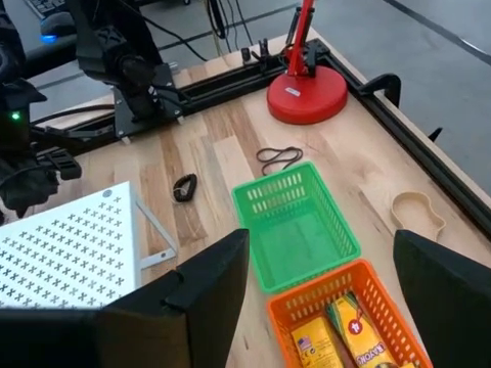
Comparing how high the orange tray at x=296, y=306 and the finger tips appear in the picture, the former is lower.
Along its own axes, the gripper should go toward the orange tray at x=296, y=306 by 0.2 inches to the left and 7.3 inches down.
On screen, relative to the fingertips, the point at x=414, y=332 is lower.
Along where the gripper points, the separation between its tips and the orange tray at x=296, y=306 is 7.3 inches.
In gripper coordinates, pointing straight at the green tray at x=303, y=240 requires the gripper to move down.
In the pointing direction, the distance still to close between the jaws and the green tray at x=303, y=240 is 11.2 inches.
